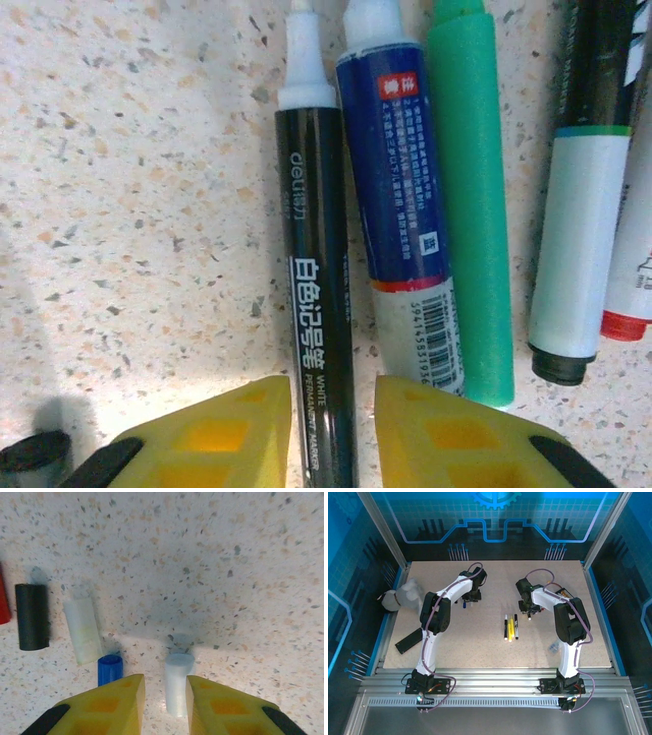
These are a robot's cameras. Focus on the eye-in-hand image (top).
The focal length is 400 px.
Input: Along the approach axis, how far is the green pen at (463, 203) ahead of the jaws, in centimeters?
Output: about 1.8 cm
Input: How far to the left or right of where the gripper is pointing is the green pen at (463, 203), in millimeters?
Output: right 30 mm
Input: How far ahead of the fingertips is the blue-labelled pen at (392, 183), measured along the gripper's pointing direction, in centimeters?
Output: about 1.3 cm
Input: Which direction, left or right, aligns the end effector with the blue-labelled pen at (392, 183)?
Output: right
